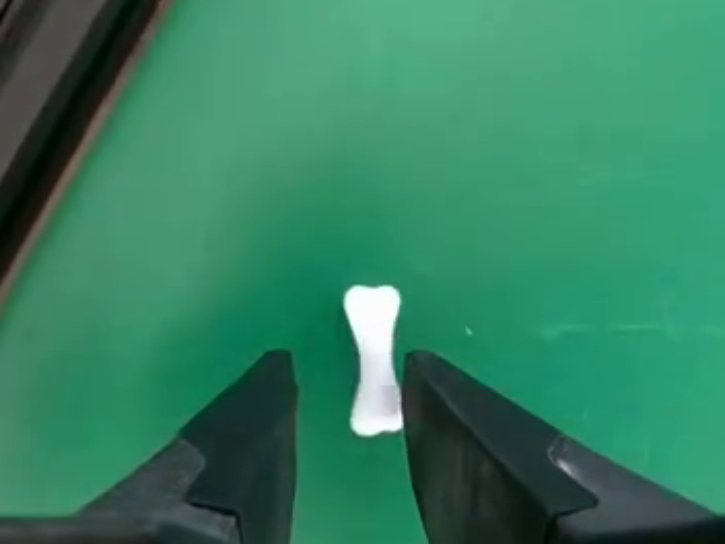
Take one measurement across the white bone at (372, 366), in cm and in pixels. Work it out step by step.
Actual size ≈ 2.5 cm
Endpoints: (371, 287), (374, 435)
Size in pixels = √((374 − 371)² + (435 − 287)²) = 148 px
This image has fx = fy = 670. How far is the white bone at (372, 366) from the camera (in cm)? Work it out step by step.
Depth = focal length × actual size ÷ size in pixels = 670 × 2.5 ÷ 148 = 11.3 cm
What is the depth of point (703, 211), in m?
0.11
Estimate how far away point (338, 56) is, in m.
0.12
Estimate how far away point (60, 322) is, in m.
0.12
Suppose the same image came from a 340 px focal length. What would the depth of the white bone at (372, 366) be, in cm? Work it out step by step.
Depth = focal length × actual size ÷ size in pixels = 340 × 2.5 ÷ 148 = 5.7 cm
